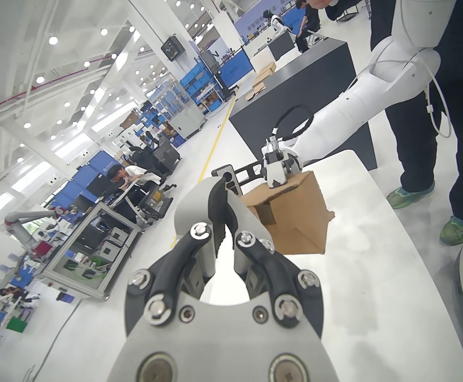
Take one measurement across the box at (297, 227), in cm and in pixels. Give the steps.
True span: about 7.8 cm
Edges: (277, 187), (311, 253)
Span in pixels = sqrt((311 - 277)^2 + (253 - 187)^2) = 74 px
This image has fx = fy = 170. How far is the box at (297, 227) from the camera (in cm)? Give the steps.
Depth = focal length * true span / span in pixels = 170 * 7.8 / 74 = 17.9 cm
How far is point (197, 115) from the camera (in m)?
5.198
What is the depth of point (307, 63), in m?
0.895
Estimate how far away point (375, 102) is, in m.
0.298
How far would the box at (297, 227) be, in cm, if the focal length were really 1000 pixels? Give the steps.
Depth = focal length * true span / span in pixels = 1000 * 7.8 / 74 = 105.4 cm
